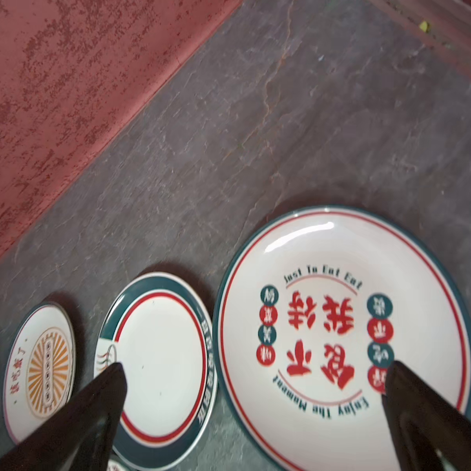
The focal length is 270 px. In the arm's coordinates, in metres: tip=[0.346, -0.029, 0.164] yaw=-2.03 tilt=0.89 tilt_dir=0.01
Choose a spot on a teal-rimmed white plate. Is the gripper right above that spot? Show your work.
Teal-rimmed white plate: pixel (154, 336)
Where the gripper would land: (336, 342)
Error right in the picture: about -0.206 m
Error up in the picture: about 0.000 m
Picture right, in the arm's axes = (cos(yaw), sin(yaw)) = (cos(-2.03), sin(-2.03)) = (-0.443, -0.896)
Picture up, in the arm's axes = (-sin(yaw), cos(yaw)) = (0.896, -0.443)
Move = error right * picture right + error up * picture up = -0.206 * (-0.443, -0.896) + 0.000 * (0.896, -0.443) = (0.091, 0.185) m
Target = tip + move = (0.346, -0.029) + (0.091, 0.185) = (0.437, 0.156) m
Length of the move = sqrt(0.091^2 + 0.185^2) = 0.206 m
Lined up (within 0.02 m)? 0.206 >= 0.02, so no
